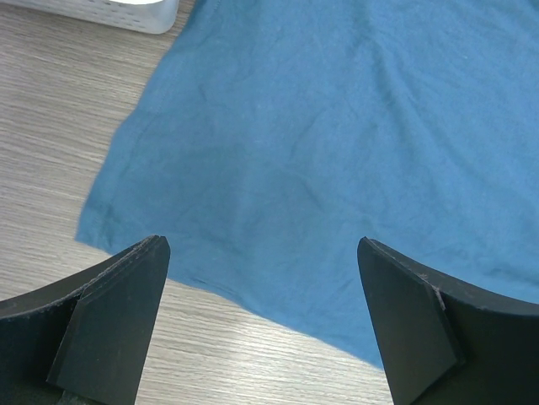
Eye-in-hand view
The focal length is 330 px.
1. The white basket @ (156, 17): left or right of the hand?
Left.
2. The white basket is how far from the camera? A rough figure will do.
Roughly 242 mm.
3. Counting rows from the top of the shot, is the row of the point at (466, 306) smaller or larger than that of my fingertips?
Larger.
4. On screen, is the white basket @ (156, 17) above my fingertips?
Yes.
